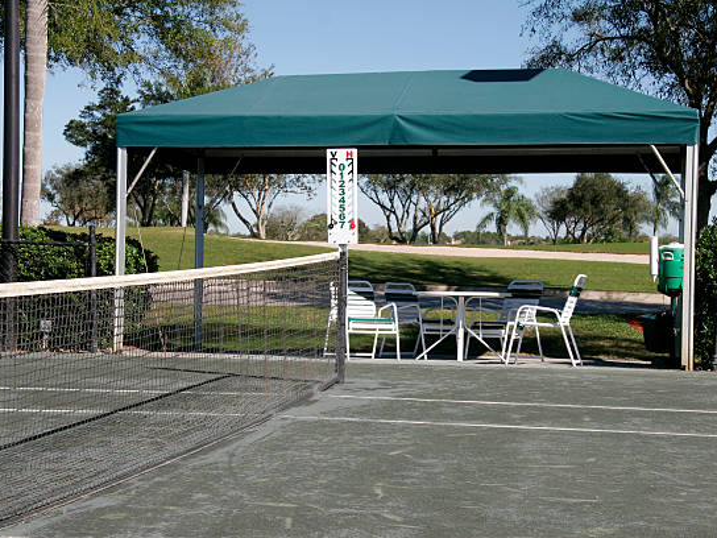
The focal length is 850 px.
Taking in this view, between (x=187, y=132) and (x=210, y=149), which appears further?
(x=210, y=149)

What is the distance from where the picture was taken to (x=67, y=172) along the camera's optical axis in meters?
75.3

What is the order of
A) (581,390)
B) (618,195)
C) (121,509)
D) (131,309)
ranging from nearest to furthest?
(121,509)
(581,390)
(131,309)
(618,195)

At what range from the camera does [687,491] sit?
5006mm

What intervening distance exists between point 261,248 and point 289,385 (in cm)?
2796

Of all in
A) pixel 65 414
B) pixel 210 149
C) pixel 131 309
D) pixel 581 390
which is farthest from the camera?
pixel 210 149

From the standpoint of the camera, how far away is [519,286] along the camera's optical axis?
12266mm

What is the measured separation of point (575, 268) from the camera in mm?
33172

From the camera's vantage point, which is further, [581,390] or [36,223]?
[36,223]

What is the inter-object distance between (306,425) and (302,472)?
1542 millimetres

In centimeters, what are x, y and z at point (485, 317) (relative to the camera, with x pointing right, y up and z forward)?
(280, -106, 1864)

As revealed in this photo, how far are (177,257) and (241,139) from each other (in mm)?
22019

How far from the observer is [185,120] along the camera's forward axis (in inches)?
442

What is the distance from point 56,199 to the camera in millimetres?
74776

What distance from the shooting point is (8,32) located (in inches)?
470

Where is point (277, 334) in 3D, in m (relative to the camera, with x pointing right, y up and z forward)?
(-1.32, -1.06, 13.87)

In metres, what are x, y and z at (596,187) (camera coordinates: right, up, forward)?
(19.79, 6.74, 70.30)

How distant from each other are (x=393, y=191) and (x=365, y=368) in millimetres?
58806

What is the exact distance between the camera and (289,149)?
1358 centimetres

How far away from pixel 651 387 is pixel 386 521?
5807 millimetres

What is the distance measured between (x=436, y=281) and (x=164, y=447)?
24248 millimetres

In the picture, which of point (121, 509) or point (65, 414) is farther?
point (65, 414)

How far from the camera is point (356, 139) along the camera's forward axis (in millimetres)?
10979
